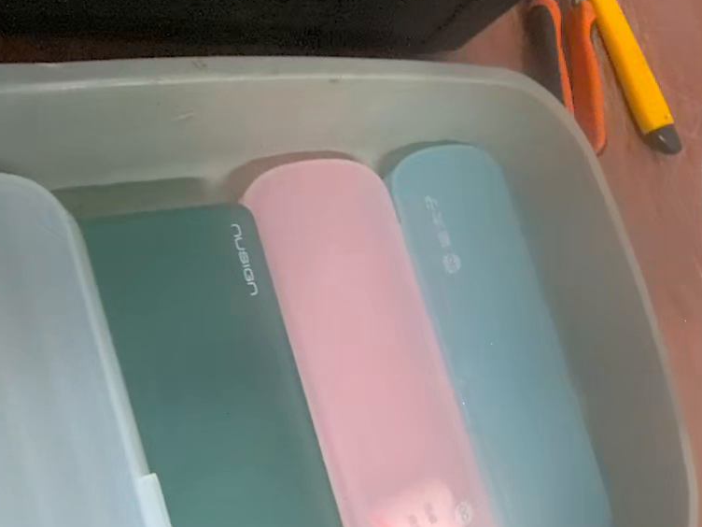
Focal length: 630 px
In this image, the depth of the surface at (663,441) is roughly 31.6 cm.
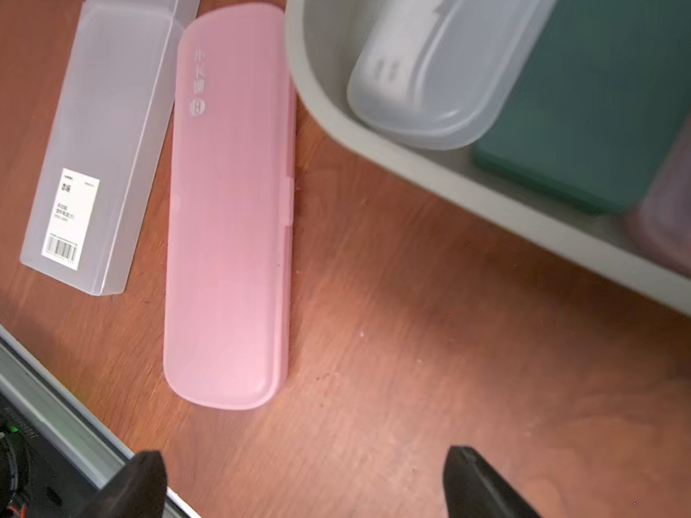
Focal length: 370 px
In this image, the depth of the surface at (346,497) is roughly 20.5 cm.
